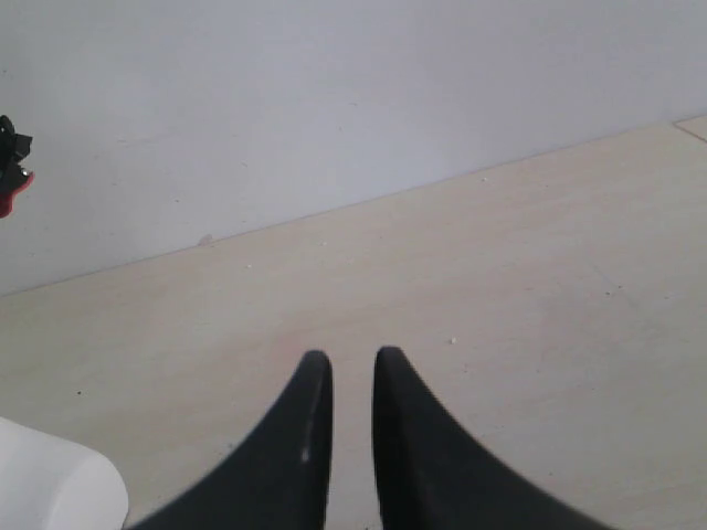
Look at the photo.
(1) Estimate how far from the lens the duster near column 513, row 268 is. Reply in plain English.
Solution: This image doesn't seem to have a duster in it.
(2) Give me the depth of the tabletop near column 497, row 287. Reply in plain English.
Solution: The tabletop near column 497, row 287 sits 0.482 m from the camera.
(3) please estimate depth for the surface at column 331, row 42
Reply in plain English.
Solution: The range from the camera to the surface at column 331, row 42 is 0.599 m.
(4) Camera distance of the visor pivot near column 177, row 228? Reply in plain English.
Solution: I don't see the visor pivot anywhere in the frame.
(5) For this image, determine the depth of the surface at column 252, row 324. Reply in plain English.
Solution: The range from the camera to the surface at column 252, row 324 is 0.529 m.
